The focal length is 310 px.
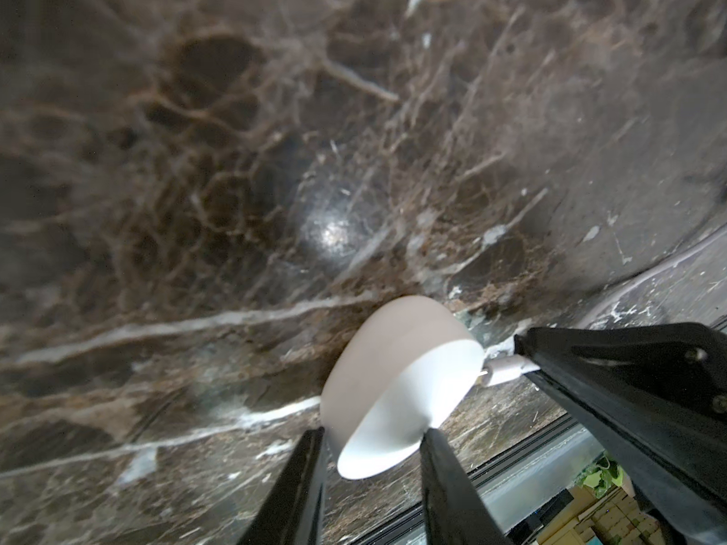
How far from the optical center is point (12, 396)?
0.212 feet

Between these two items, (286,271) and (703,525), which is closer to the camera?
(286,271)

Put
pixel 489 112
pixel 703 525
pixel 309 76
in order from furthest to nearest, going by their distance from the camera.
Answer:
pixel 703 525
pixel 489 112
pixel 309 76

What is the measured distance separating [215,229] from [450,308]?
85 millimetres

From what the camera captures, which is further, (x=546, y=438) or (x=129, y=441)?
(x=546, y=438)

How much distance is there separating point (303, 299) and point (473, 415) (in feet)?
0.515

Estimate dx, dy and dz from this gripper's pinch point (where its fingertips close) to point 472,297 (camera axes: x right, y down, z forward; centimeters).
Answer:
(4.0, -4.1, 2.3)

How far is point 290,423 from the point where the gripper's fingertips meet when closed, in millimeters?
32

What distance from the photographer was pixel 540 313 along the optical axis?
15.3 centimetres

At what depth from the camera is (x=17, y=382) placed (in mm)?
63

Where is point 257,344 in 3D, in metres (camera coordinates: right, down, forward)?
(-0.029, 0.019, 0.085)

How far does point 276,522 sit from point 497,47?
0.349 ft

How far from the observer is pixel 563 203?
11.1 cm

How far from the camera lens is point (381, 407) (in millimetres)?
82

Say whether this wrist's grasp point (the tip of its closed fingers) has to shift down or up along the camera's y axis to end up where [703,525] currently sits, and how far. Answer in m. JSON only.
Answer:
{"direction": "down", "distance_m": 0.031}

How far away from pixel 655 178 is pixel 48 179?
0.647ft

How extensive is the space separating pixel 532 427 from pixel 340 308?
274 mm

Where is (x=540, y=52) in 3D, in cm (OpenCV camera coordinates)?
(4.3, -5.1, 7.4)

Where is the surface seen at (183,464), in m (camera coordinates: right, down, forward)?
(-0.057, 0.057, 0.098)

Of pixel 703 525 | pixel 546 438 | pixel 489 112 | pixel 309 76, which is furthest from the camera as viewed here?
pixel 546 438

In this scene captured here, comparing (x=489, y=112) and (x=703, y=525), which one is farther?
(x=703, y=525)

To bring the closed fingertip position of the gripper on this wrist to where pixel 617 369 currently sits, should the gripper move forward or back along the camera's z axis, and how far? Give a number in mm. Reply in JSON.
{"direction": "forward", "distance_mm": 36}

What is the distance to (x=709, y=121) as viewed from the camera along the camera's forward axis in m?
0.125

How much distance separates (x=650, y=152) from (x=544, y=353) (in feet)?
0.283

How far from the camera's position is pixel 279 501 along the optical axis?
6.7 centimetres

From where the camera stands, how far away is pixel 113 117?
0.048 m

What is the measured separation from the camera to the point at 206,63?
50 mm
